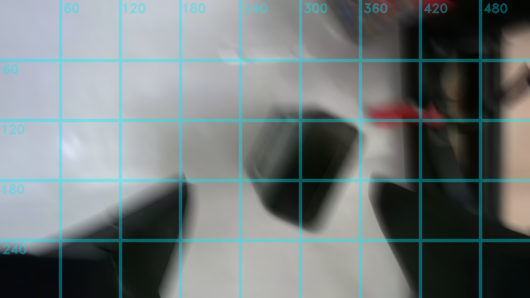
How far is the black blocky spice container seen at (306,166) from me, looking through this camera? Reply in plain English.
14.1 centimetres or so.
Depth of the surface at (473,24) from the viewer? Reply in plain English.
About 18.1 centimetres.
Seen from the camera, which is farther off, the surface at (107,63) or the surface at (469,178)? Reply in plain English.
The surface at (469,178) is the more distant one.
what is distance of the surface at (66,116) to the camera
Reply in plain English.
Estimated at 19.8 centimetres.
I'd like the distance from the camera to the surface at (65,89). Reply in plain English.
Maybe 19.5 centimetres.
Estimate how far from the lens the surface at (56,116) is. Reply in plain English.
19.6 centimetres from the camera.
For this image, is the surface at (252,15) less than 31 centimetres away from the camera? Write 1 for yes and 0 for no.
1
